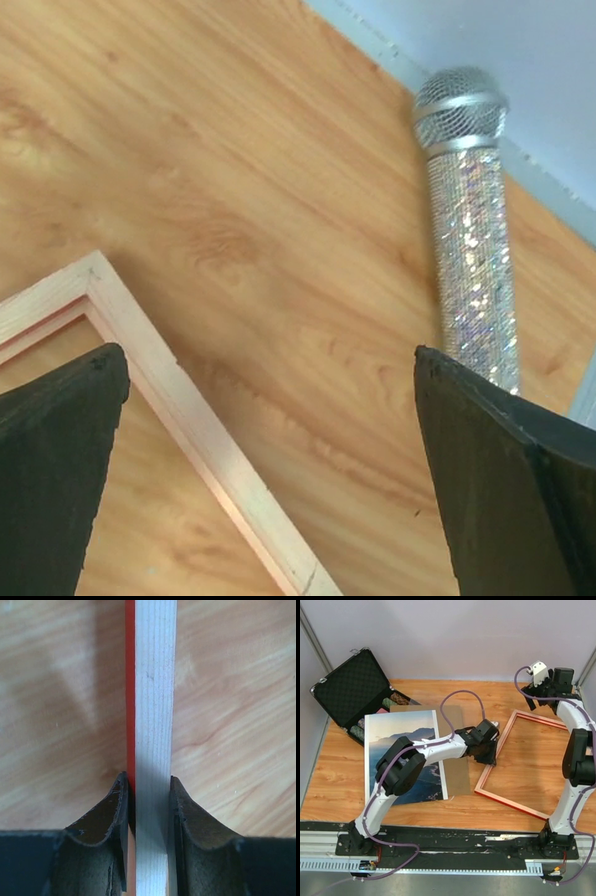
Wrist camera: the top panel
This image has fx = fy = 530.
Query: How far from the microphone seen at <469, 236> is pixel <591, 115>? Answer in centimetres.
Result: 10.5 centimetres.
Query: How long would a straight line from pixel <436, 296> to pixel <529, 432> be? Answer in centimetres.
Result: 23.7 centimetres.
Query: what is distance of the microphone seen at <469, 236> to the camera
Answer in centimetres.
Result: 29.2 centimetres.
